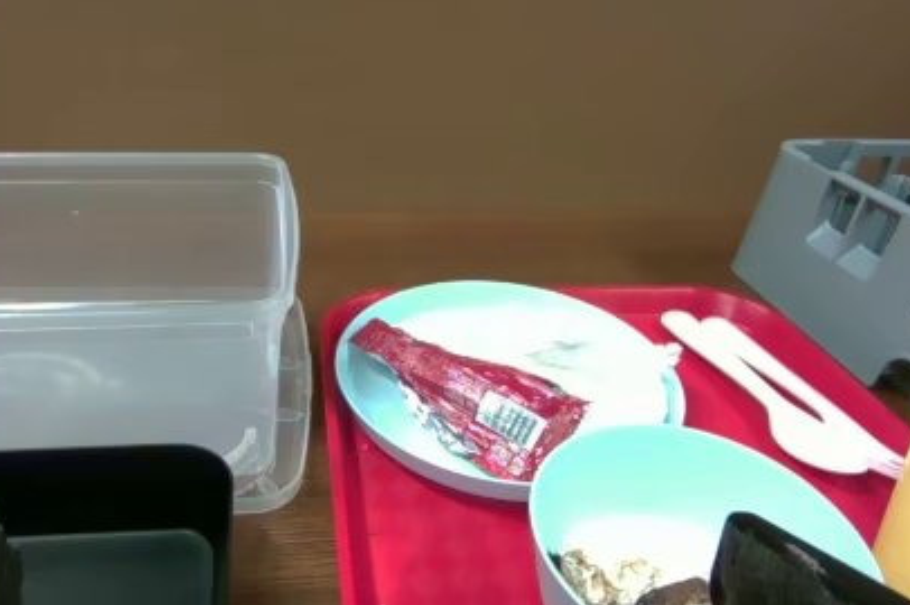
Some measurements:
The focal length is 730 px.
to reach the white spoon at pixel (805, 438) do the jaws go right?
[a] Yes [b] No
a
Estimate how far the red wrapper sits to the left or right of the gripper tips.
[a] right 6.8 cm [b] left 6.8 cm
a
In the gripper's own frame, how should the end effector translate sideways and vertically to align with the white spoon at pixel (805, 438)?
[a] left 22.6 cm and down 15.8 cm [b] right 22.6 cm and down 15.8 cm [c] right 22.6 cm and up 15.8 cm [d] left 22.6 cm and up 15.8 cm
b
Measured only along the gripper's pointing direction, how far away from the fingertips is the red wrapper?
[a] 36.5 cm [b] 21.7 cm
b
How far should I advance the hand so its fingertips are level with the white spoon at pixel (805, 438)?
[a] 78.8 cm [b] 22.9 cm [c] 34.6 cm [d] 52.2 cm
b
